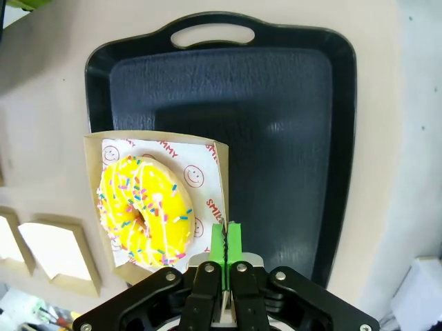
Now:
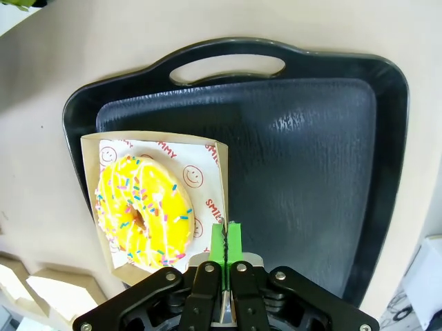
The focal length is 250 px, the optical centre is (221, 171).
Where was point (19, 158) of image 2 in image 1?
[37, 107]
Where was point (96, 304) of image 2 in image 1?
[79, 253]
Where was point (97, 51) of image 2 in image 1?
[119, 22]
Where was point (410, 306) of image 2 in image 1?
[398, 328]
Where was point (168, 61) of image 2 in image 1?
[169, 27]
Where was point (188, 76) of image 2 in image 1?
[184, 41]
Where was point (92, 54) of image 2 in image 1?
[115, 24]
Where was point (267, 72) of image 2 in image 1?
[242, 41]
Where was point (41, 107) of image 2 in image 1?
[66, 63]
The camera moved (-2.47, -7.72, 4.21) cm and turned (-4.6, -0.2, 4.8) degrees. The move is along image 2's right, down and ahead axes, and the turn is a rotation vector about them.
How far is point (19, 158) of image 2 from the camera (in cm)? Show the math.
In image 1: (37, 107)
Lens distortion: too large to triangulate
Estimated depth ≈ 23.6 cm
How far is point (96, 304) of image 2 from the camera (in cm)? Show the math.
In image 1: (79, 253)
Lens distortion: too large to triangulate
Estimated depth ≈ 29.8 cm
